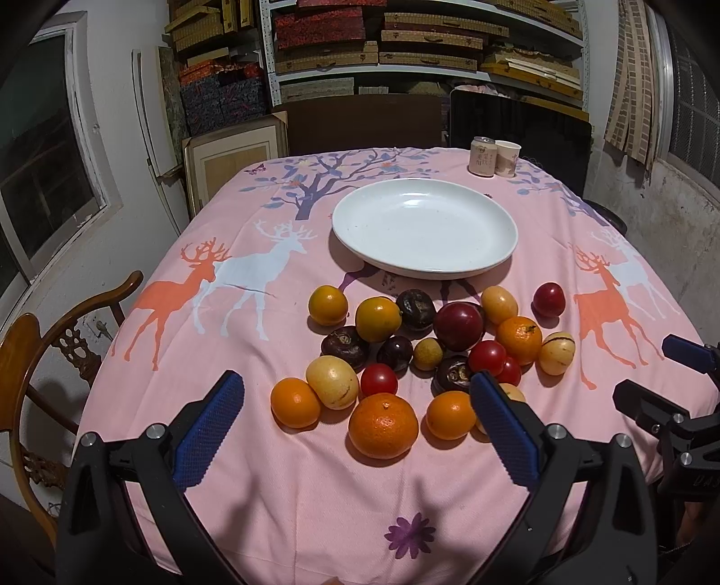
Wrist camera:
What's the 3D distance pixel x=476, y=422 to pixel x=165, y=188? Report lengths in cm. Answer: 172.8 cm.
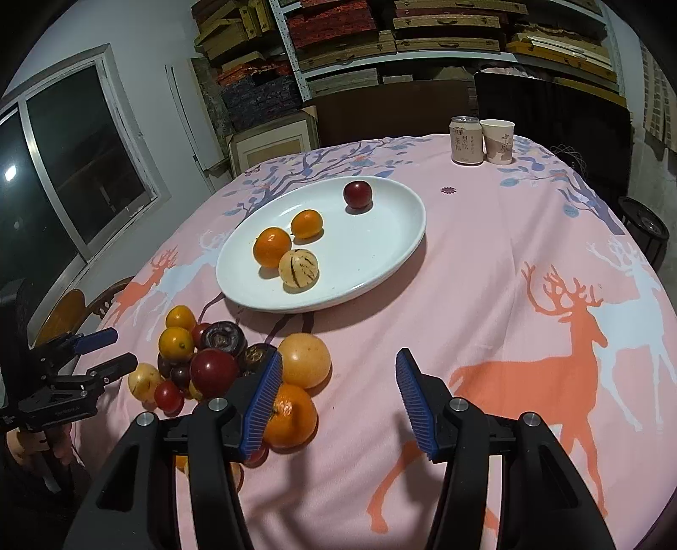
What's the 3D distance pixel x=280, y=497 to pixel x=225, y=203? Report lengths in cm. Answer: 57.9 cm.
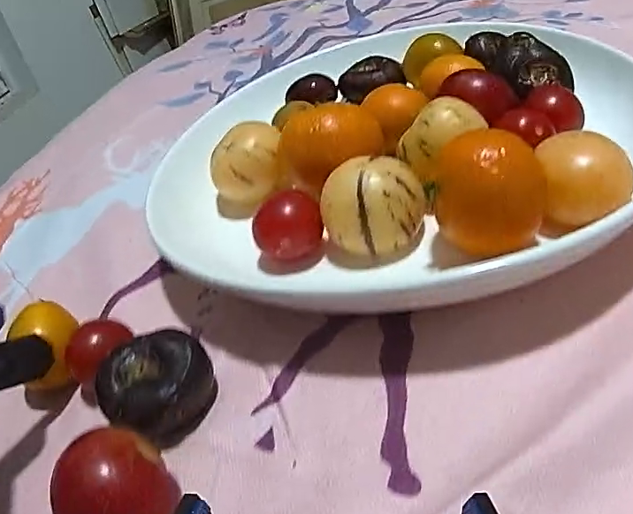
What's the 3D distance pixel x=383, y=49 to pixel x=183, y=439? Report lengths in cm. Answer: 27.8 cm.
